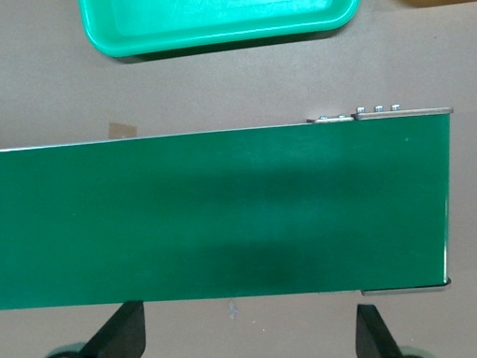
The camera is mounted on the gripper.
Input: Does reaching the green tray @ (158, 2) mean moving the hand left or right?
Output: Left.
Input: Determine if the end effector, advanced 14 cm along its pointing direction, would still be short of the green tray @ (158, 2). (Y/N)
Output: Y.
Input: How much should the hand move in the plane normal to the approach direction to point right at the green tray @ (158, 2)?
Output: Left: 10.2 cm, up: 20.9 cm.
